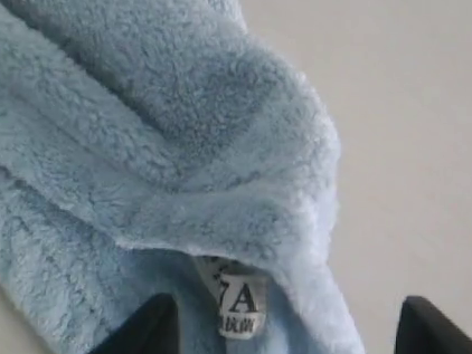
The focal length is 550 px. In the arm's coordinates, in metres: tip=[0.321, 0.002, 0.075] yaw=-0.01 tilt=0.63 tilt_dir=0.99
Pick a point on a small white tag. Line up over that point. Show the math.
Small white tag: at (238, 306)
Spot straight below the gripper: (221, 319)
Error right in the image ≈ 0.004 m
Error up in the image ≈ 0.005 m
Image right, in the arm's axes = (cos(yaw), sin(yaw)) = (cos(-0.01), sin(-0.01)) = (1.000, -0.010)
Image up, in the arm's axes = (-sin(yaw), cos(yaw)) = (0.010, 1.000)
Move = error right · image right + error up · image up = 0.004 · (1.000, -0.010) + 0.005 · (0.010, 1.000) = (0.004, 0.005) m
Target = tip + move = (0.321, 0.002) + (0.004, 0.005) = (0.325, 0.007) m
Length of the move = √(0.004² + 0.005²) = 0.006 m
Already lined up (within 0.02 m)? 0.006 < 0.02, so yes
